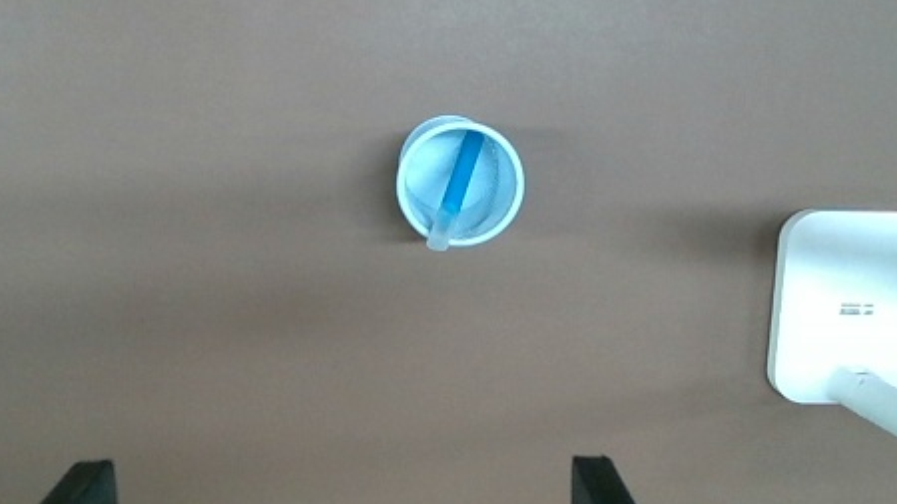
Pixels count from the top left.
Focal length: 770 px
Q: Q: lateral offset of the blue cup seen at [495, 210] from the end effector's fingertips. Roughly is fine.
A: right by 9 centimeters
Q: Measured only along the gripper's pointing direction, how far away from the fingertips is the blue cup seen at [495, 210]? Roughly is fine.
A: 42 centimeters
